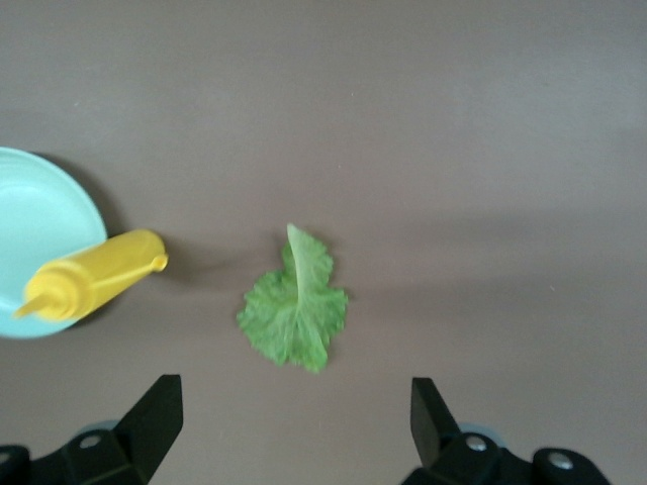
A time-of-flight sensor at the camera times light round trips. Which gives the longer round trip: the yellow squeeze bottle located at (73, 285) or the leaf?
Answer:
the leaf
To separate the yellow squeeze bottle located at (73, 285) from the leaf by inserting the gripper between them, on which side of the leaf does it enter in the image, right or left?
Answer:
left
With image x growing to the right, if the target is the yellow squeeze bottle located at (73, 285) and the gripper is at the leaf, is the error (target x minus gripper x) positive or negative?
Answer:
negative
